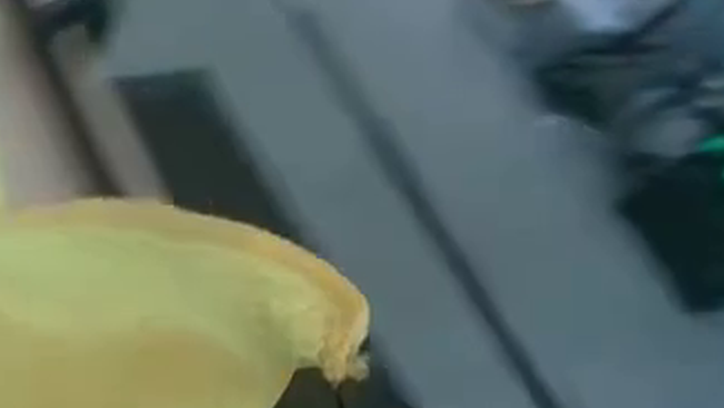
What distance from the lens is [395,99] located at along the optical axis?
2356mm

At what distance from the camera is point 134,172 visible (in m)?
0.446

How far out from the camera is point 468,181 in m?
2.300

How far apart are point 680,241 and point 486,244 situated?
76.9cm

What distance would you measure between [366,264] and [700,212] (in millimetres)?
1255

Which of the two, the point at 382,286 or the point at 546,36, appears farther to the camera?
the point at 546,36

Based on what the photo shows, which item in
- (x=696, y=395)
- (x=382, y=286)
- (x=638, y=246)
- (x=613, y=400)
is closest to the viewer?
(x=382, y=286)

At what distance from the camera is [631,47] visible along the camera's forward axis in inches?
122.02

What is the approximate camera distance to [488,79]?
275.1 cm

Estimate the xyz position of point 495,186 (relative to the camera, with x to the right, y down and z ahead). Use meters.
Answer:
(0.405, -0.051, 2.367)

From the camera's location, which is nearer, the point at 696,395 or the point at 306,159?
the point at 306,159

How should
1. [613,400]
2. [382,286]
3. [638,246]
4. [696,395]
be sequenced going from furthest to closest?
1. [638,246]
2. [696,395]
3. [613,400]
4. [382,286]

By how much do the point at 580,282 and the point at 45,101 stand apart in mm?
2060

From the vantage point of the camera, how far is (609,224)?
2.601 meters

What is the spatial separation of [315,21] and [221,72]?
0.508 metres

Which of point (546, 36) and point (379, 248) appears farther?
point (546, 36)

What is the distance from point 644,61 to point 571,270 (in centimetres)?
114.9

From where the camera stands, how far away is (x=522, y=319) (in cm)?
204.2

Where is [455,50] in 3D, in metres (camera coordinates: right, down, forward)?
(0.321, -0.546, 2.745)

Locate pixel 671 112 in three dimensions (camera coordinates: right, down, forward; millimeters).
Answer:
(1135, -331, 2945)

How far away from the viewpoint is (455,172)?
2.288m

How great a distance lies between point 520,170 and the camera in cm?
249.4

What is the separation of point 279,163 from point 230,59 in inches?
14.75
